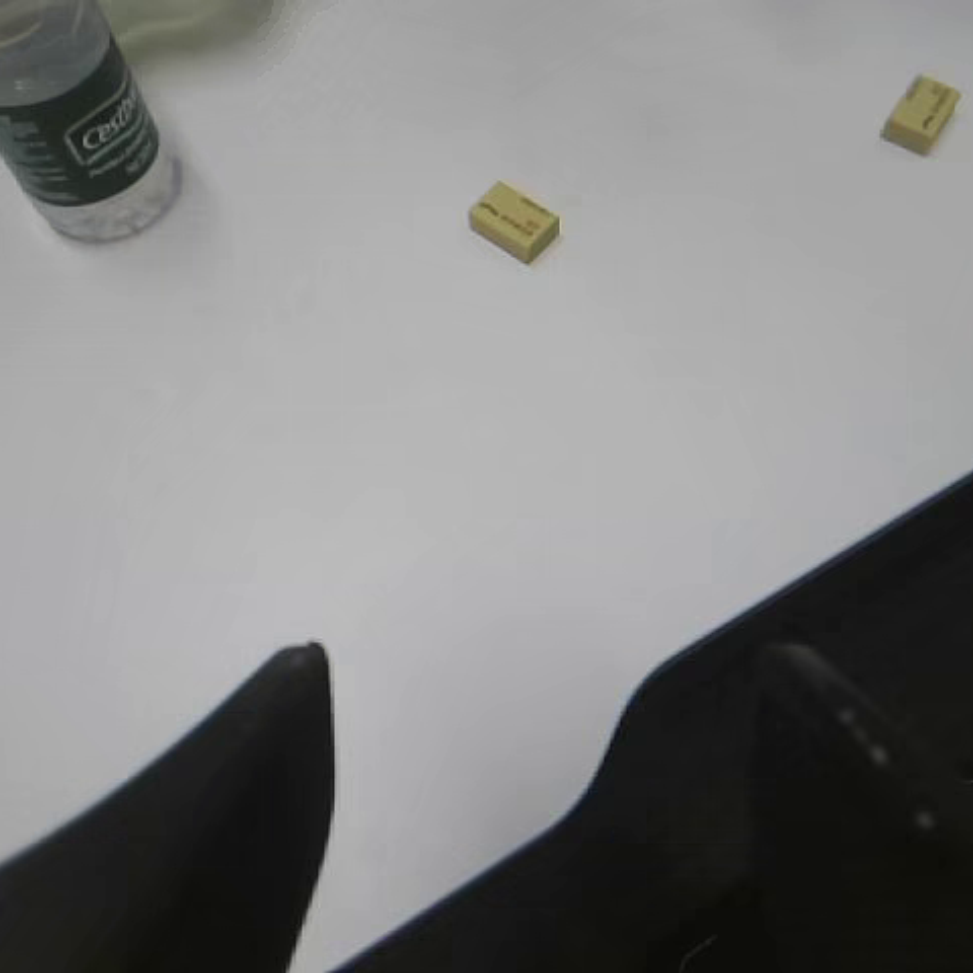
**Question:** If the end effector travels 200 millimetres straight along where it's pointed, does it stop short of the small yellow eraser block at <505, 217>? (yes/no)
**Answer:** Yes

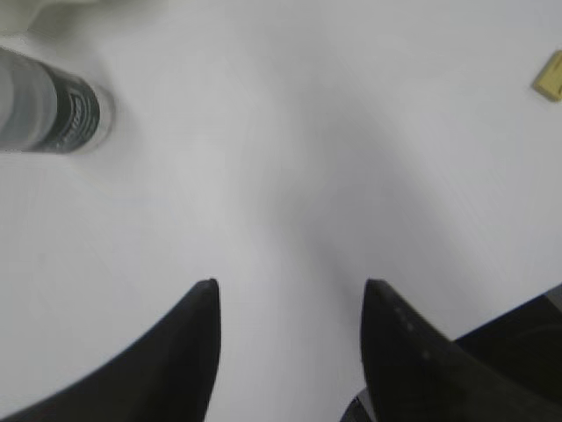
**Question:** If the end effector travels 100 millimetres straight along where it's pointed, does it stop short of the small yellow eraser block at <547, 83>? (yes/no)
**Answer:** Yes

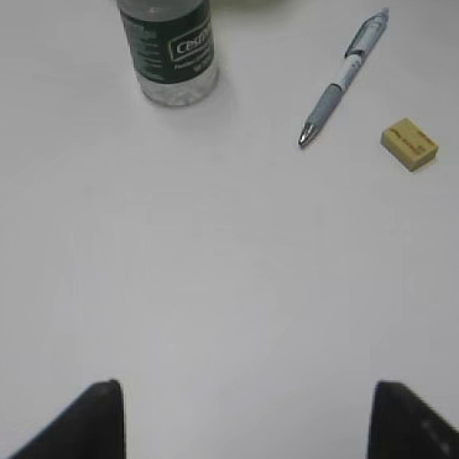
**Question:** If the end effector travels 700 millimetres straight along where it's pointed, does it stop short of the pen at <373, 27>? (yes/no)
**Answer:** No

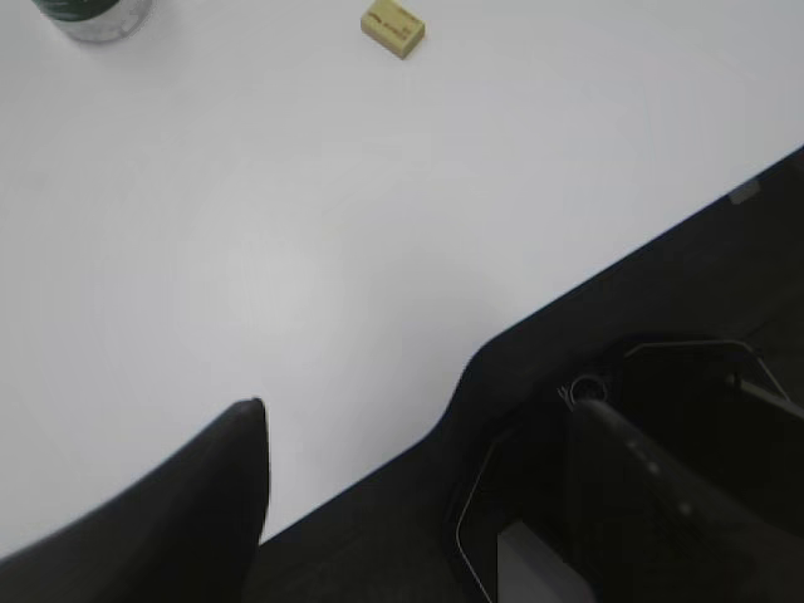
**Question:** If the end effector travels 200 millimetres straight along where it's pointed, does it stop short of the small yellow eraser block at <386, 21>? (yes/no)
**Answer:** Yes

